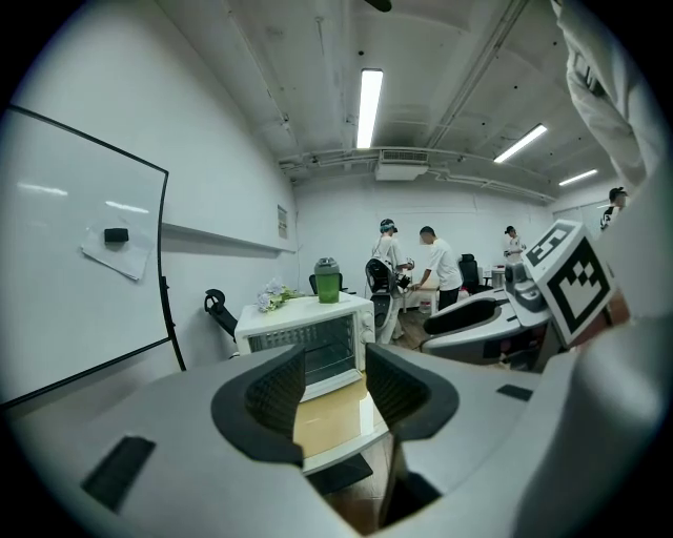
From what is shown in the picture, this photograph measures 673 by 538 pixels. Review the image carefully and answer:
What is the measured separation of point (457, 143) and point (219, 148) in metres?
4.256

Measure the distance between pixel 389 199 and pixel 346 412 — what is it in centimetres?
374.7

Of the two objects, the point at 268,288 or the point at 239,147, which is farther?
the point at 239,147

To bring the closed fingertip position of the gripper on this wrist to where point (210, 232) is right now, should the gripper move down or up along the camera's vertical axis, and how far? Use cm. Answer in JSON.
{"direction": "up", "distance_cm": 33.8}

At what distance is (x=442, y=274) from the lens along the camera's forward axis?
1914mm

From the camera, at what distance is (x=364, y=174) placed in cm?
326.3

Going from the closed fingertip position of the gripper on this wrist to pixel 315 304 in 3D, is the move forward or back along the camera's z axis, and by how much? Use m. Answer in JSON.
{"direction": "forward", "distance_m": 0.426}

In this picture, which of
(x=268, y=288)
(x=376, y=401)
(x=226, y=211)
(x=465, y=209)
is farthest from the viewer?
(x=465, y=209)

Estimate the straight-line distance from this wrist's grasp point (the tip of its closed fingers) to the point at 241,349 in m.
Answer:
0.371

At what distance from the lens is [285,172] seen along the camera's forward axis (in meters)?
2.916

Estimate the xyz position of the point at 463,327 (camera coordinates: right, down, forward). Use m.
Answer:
(0.164, 0.077, 0.161)

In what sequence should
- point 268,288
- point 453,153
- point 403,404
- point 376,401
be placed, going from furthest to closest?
point 453,153 → point 268,288 → point 376,401 → point 403,404

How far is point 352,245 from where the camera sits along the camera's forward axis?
11.111 ft

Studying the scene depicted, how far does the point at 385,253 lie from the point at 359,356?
5.315ft

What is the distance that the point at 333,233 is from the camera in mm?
3417

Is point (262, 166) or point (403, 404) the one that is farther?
point (262, 166)

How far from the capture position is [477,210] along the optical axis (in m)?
3.132

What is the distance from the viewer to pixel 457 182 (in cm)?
315.5

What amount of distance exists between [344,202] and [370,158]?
42.63 inches

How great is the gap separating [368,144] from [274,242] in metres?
2.059

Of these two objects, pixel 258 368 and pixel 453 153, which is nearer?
pixel 258 368

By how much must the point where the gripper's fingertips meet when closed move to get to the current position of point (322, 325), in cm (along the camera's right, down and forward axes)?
(-6.2, 21.6, 59.3)

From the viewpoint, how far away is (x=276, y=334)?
622 mm

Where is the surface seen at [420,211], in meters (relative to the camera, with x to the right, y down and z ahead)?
(1.973, -1.271, 3.270)

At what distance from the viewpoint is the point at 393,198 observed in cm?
330.4

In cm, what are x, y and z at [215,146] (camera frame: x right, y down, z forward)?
(-109.4, -111.1, 103.6)

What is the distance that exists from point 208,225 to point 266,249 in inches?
51.80
